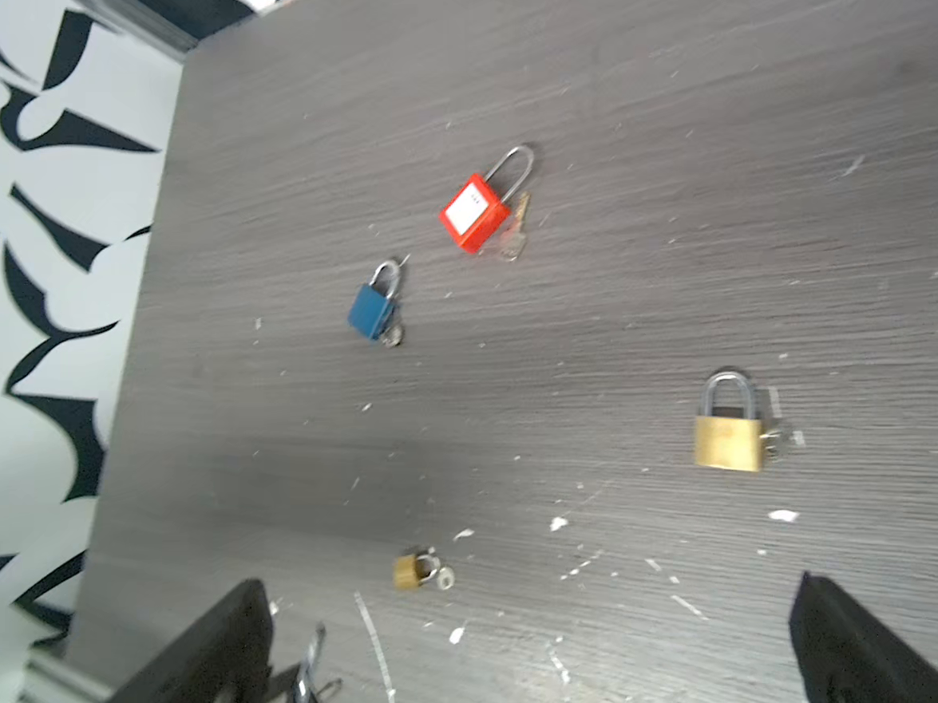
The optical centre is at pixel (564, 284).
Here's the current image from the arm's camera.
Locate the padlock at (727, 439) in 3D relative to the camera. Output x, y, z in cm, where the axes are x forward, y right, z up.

(30.6, 10.8, -7.5)

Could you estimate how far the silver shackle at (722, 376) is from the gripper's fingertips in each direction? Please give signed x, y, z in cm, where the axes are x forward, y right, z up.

(22.6, 11.2, 0.8)

